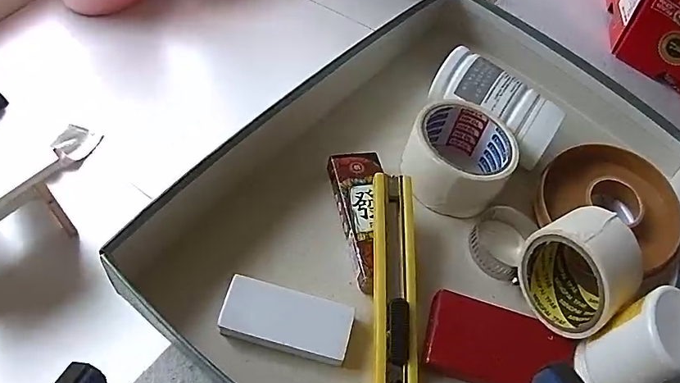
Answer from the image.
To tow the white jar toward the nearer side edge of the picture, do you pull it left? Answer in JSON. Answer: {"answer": "no"}
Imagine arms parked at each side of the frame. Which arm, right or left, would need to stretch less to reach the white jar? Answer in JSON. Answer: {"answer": "right"}
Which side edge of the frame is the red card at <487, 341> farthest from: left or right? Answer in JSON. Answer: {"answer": "left"}
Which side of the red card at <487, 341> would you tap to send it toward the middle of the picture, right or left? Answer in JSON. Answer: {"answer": "right"}
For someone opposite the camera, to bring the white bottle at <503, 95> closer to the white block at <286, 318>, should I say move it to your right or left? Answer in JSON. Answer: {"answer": "right"}
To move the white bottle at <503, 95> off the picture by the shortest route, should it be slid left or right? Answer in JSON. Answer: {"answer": "right"}
